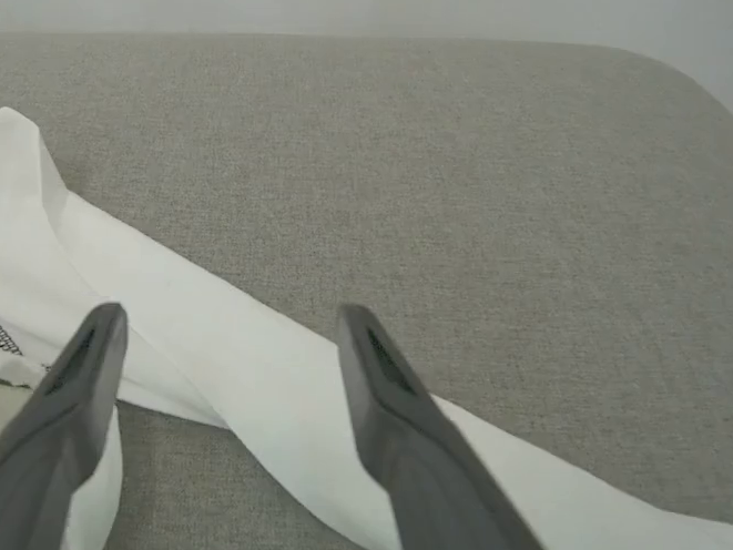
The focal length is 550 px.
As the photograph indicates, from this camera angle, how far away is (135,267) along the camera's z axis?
0.219 meters

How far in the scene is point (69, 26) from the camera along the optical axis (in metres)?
0.503

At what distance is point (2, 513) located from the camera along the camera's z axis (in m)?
0.060

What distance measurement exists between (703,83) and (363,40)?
0.450m

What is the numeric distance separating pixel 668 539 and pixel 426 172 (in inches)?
7.44

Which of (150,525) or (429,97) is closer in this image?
(150,525)

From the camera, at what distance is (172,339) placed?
205 millimetres

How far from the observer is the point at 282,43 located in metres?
0.397

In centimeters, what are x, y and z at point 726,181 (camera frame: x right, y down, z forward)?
(20.2, -5.4, 36.1)

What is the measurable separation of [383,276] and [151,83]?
0.669 ft

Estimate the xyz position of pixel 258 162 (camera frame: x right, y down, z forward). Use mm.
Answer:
(-57, -60, 288)

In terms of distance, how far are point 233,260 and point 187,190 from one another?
0.052 m

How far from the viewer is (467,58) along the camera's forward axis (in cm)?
42.0

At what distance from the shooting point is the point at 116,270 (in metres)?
0.217

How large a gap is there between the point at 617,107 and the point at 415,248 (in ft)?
0.712

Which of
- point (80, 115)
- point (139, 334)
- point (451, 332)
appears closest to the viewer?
point (139, 334)

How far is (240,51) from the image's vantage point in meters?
0.378

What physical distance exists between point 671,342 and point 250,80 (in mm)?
268

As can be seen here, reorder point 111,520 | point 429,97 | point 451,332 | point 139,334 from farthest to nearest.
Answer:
point 429,97
point 451,332
point 139,334
point 111,520

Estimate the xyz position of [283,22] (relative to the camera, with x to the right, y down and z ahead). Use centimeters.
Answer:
(-8.3, -25.8, 54.5)

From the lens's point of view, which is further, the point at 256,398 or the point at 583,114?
the point at 583,114

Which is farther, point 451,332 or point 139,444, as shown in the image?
point 451,332

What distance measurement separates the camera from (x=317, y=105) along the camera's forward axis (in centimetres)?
33.8
